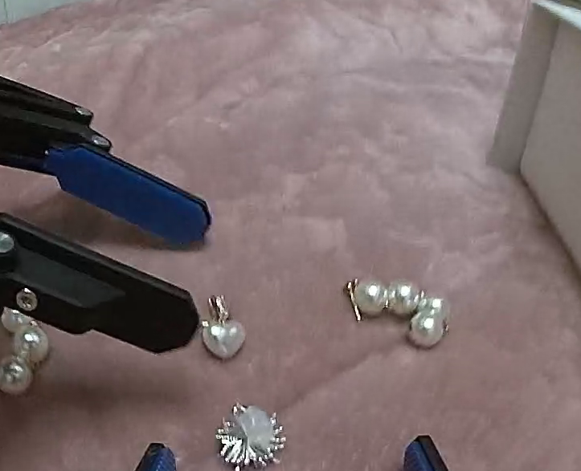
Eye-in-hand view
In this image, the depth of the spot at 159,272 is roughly 6.6 inches.
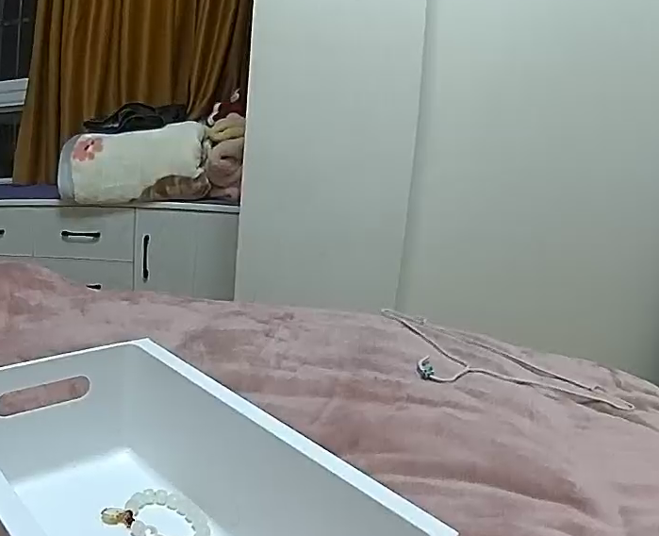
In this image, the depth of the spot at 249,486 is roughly 13.7 inches.
